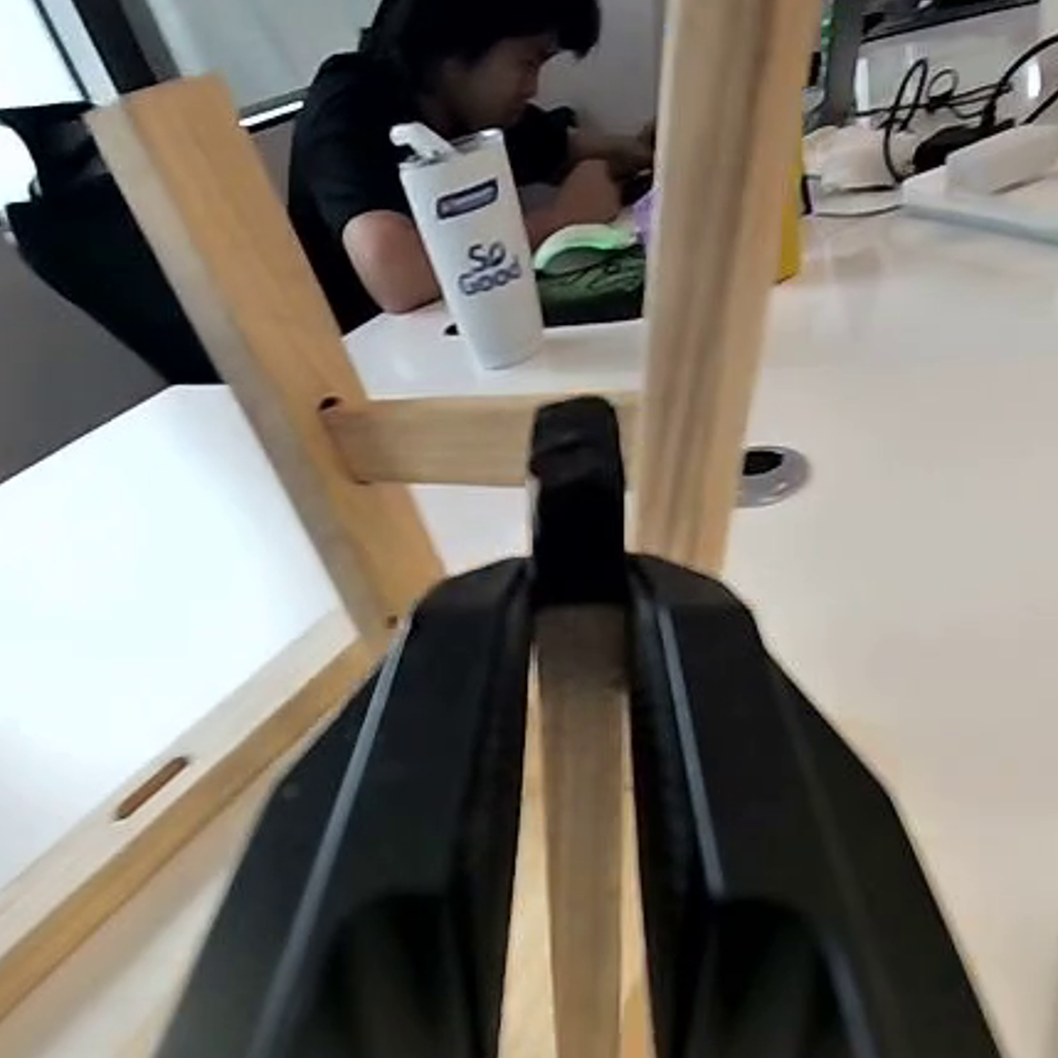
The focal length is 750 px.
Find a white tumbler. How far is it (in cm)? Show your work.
Position in the image: (459, 193)
Edge pixels: (434, 269), (525, 238)
Span in the image = sqrt((525 - 434)^2 + (269 - 238)^2) = 96 px
Physical span: about 7.9 cm
Depth = focal length * physical span / span in the image = 750 * 7.9 / 96 = 61.7 cm
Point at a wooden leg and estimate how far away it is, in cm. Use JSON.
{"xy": [580, 637], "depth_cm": 10.0}
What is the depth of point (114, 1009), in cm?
24.6
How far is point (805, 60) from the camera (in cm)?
12.5
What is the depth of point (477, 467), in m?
0.21
